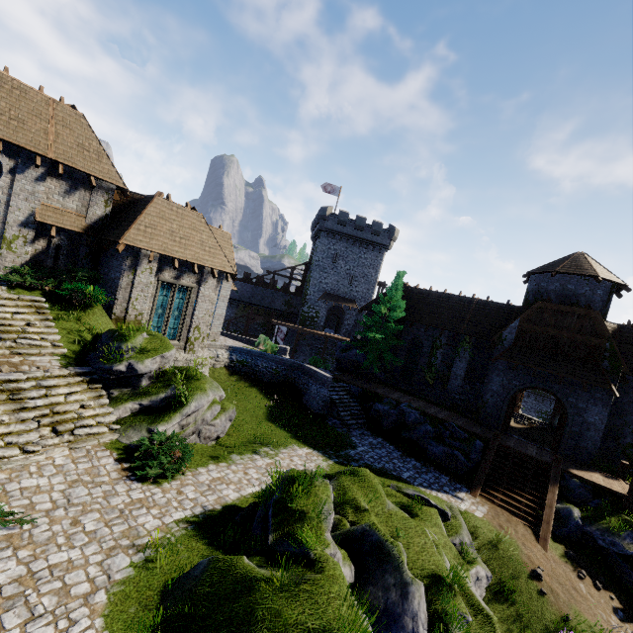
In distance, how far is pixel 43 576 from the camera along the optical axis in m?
6.26

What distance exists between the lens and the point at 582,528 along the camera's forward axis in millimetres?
14500

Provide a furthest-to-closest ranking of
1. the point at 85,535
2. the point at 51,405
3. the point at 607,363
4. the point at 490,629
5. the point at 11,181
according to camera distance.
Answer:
the point at 607,363 > the point at 11,181 > the point at 51,405 > the point at 490,629 > the point at 85,535

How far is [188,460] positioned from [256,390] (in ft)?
39.4

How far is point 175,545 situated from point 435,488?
12694 mm

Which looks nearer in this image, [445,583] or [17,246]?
[445,583]

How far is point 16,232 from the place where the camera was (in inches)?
587

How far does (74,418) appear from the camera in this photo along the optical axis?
35.0 ft

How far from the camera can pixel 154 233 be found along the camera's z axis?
56.3 feet

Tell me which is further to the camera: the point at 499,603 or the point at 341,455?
the point at 341,455

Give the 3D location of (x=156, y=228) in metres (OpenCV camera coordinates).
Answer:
(-8.77, -4.81, 17.38)

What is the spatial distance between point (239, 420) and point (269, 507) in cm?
907

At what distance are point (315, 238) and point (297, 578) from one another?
48.5 meters

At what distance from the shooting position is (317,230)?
4609 cm

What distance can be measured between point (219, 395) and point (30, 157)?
14.1 meters

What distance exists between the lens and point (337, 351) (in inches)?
1125

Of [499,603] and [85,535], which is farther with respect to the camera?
[499,603]

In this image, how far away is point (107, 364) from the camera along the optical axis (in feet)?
40.2

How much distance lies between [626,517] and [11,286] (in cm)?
2981

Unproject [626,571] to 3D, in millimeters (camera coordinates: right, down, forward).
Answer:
(13440, 11039, 13719)

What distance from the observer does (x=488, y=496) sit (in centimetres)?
1600

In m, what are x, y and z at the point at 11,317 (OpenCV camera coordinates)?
(-11.86, 0.06, 12.30)

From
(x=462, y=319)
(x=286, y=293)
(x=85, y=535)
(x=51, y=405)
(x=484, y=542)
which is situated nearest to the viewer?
(x=85, y=535)
